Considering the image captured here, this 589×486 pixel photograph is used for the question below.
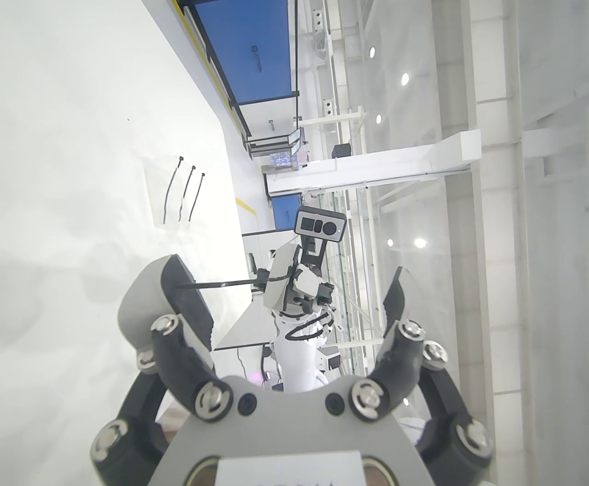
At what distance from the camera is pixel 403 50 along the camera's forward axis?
342.4 cm

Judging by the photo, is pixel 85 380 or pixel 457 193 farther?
pixel 457 193

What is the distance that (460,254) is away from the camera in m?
3.42

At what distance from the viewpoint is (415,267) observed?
394.7 centimetres

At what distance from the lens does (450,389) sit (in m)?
0.07

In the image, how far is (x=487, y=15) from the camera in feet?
8.44

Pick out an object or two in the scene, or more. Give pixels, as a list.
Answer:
- thin black zip tie [222,284]

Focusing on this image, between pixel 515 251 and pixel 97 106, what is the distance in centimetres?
452.6

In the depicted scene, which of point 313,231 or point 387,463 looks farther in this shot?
point 313,231

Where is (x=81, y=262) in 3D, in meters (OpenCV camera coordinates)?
(-0.180, 0.011, 0.177)

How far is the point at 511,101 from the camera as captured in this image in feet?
9.04

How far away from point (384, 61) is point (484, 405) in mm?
6302

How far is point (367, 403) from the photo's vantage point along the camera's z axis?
2.24 inches

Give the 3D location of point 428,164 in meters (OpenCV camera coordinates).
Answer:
(2.077, -1.258, 3.076)

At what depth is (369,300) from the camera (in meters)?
4.50

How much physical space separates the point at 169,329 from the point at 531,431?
18.479 ft

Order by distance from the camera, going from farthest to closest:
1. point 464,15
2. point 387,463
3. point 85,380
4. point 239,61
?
point 464,15
point 239,61
point 85,380
point 387,463

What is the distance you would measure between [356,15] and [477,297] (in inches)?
218.26
